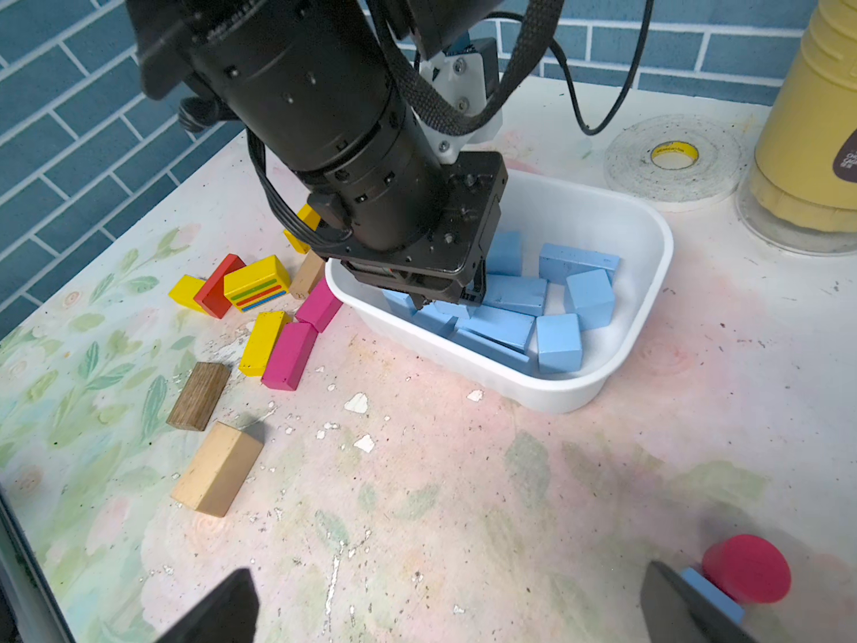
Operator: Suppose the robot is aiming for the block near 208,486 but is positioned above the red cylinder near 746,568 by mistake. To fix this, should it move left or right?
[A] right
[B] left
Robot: B
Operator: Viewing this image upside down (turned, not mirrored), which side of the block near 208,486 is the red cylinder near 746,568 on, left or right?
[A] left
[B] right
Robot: A
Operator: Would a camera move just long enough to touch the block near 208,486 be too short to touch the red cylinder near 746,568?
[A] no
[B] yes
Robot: A
